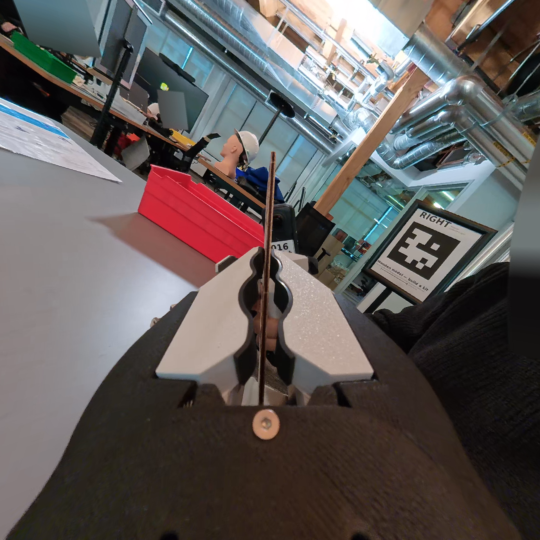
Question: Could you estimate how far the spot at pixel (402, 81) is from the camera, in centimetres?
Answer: Somewhere near 296.4 centimetres.

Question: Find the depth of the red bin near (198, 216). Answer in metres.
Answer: 0.471 metres from the camera.

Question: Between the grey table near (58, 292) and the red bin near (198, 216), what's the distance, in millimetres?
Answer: About 289 millimetres apart.

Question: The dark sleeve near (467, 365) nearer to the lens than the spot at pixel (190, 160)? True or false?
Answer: true

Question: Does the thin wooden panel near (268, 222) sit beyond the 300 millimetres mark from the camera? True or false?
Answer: false

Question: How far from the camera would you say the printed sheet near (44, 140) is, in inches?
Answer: About 19.5 inches from the camera.

